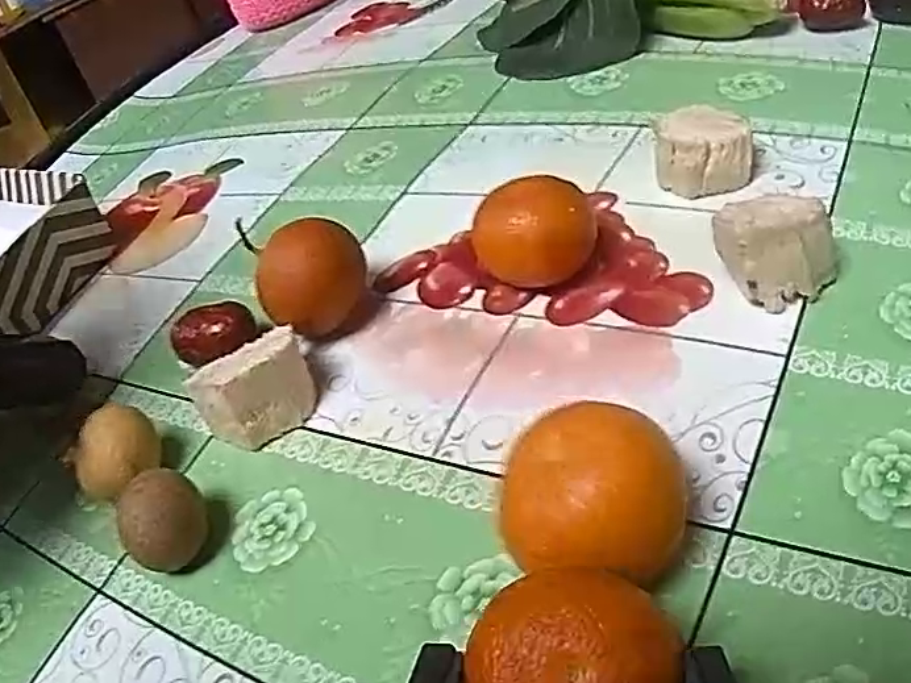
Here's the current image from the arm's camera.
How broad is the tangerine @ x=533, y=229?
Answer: About 1.2 in.
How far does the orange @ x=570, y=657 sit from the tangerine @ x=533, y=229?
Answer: About 4.6 in.
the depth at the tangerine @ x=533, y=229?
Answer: About 7.5 in.
